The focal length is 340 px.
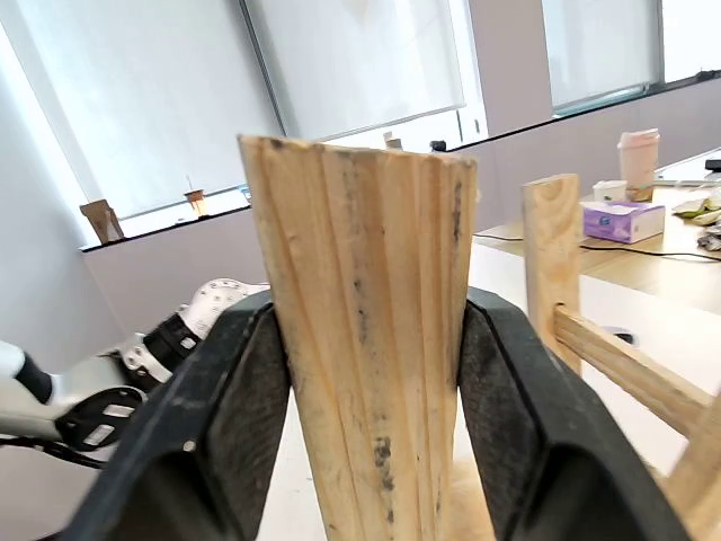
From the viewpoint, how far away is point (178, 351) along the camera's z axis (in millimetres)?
333

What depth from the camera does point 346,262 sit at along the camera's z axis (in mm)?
68

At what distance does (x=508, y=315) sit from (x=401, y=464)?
0.151 feet

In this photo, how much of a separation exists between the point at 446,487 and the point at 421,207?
7.9 cm

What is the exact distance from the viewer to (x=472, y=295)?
8.4 cm

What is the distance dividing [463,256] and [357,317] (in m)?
0.03

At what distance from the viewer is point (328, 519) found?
3.70 inches

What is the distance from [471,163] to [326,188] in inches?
1.22

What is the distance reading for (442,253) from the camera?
0.07 m

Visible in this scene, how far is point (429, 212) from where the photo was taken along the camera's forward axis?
0.07 metres

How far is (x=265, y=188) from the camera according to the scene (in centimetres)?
6.4

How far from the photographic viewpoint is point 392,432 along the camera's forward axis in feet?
0.27

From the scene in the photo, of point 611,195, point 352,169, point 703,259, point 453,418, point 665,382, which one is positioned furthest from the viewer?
point 611,195

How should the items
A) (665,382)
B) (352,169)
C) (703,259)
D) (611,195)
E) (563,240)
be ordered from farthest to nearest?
(611,195)
(703,259)
(563,240)
(665,382)
(352,169)

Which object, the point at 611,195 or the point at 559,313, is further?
the point at 611,195

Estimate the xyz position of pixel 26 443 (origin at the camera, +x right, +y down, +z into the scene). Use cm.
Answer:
(-29.6, 14.1, 29.2)

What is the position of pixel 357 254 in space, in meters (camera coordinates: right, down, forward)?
(-0.002, -0.005, 0.068)

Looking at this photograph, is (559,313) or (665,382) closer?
(665,382)

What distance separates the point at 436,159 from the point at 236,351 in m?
0.05

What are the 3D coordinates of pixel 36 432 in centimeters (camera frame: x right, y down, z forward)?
(-27.5, 12.6, 28.0)

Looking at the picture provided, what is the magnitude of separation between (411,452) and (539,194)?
0.21 meters

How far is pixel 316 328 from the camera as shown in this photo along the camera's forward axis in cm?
7.3
